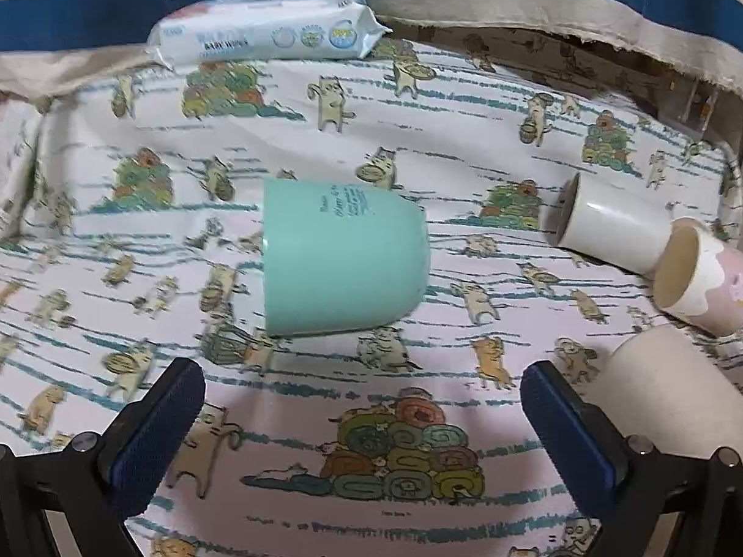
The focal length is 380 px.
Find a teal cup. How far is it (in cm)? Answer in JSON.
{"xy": [346, 251], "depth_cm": 18.5}
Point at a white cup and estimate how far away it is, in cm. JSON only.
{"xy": [604, 221], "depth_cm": 29.9}
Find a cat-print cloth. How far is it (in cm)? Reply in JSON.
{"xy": [369, 483], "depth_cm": 14.7}
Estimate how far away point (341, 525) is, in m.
0.128
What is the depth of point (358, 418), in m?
0.177
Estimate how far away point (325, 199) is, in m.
0.192
